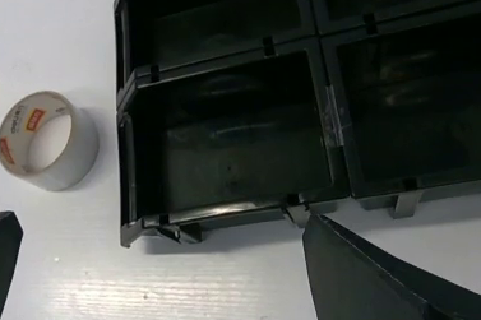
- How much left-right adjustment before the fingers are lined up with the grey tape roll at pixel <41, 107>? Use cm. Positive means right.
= -12.8
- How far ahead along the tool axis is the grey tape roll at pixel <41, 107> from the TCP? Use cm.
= 26.8
